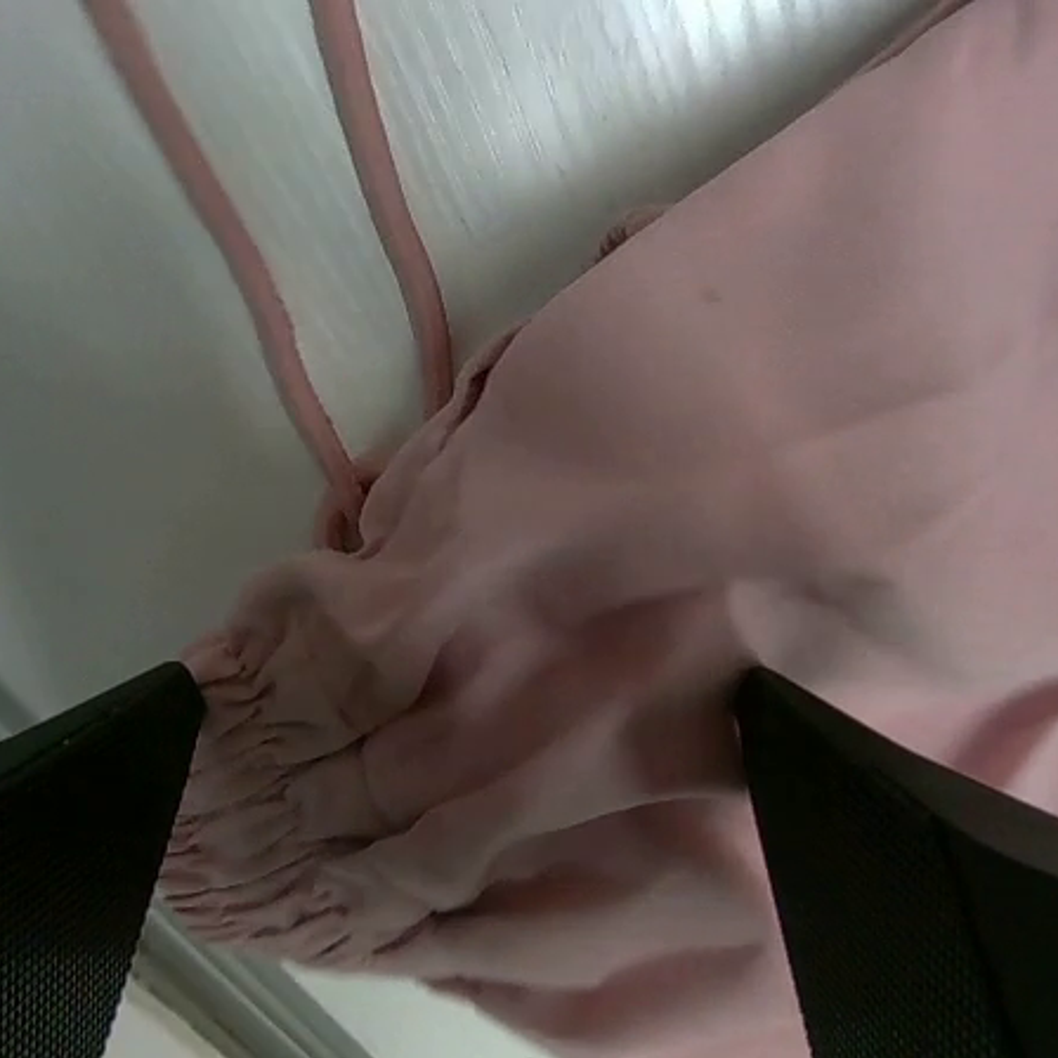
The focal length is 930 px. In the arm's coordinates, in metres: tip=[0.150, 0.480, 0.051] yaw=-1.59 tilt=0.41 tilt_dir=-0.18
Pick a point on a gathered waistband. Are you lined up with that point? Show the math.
Gathered waistband: at (338, 756)
Where the gripper would land: (466, 687)
Error right in the picture ≈ -0.020 m
Error up in the picture ≈ -0.006 m
Picture right, in the arm's axes = (cos(yaw), sin(yaw)) = (cos(-1.59), sin(-1.59)) = (-0.019, -1.000)
Picture up, in the arm's axes = (-sin(yaw), cos(yaw)) = (1.000, -0.019)
Move = error right × picture right + error up × picture up = -0.020 × (-0.019, -1.000) + (-0.006) × (1.000, -0.019) = (-0.006, 0.020) m
Target = tip + move = (0.150, 0.480) + (-0.006, 0.020) = (0.144, 0.500) m
Distance to move = √((-0.006)² + 0.020²) = 0.021 m
Lined up (within 0.02 m)? 0.021 ≥ 0.02, so no
